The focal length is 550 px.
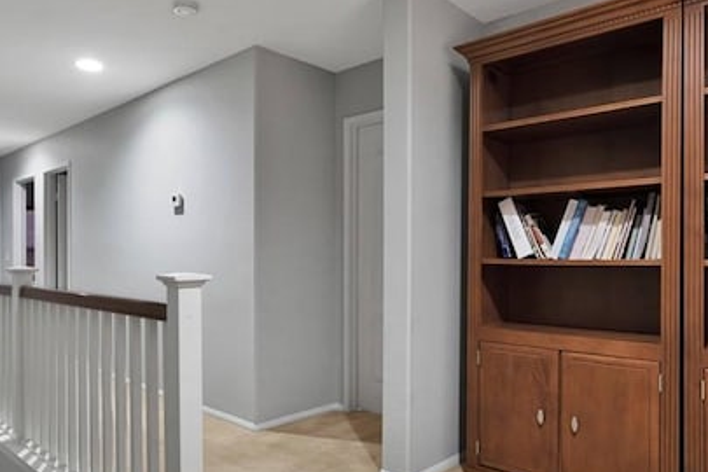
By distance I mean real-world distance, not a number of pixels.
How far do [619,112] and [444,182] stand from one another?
840 mm

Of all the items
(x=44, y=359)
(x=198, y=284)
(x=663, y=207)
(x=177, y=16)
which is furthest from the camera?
(x=177, y=16)

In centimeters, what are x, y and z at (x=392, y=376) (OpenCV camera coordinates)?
(19, 68, 261)

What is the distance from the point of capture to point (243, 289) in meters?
3.53

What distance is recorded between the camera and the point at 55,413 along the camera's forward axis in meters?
2.51

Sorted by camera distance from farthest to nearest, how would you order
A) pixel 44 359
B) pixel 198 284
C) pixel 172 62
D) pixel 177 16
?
1. pixel 172 62
2. pixel 177 16
3. pixel 44 359
4. pixel 198 284

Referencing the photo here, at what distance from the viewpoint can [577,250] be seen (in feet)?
7.96

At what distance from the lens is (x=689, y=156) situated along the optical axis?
204 centimetres

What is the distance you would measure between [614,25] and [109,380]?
2.44 meters

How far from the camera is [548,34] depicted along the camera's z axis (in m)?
2.42

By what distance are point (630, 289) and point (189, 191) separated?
9.63 ft

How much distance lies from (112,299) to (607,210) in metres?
2.06

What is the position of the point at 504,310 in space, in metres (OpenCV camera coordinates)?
(0.78, 0.39, 2.84)

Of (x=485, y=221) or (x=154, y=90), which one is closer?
(x=485, y=221)

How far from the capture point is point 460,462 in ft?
9.36

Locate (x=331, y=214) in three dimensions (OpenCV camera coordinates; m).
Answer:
(-0.16, -0.14, 3.91)

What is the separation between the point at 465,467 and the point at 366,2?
238cm

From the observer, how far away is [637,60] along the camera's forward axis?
99.9 inches

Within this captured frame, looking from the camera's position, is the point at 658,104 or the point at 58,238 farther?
the point at 58,238

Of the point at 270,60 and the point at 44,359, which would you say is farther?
the point at 270,60

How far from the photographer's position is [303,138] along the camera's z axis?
3.79 m

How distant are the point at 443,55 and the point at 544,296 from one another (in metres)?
1.31

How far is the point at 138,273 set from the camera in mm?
4514
